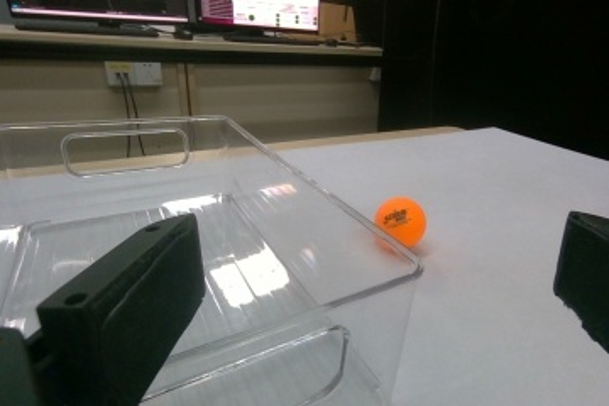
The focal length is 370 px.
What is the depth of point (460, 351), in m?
0.203
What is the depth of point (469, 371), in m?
0.191
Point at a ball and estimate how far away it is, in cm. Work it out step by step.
Location: (400, 219)
Opposite edges: (382, 203), (423, 233)
Apparent size = √((423 - 382)² + (233 - 203)²) = 51 px
Real size ≈ 3.8 cm
Depth = focal length · real size / apparent size = 370 · 3.8 / 51 = 27.6 cm
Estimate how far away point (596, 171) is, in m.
0.514
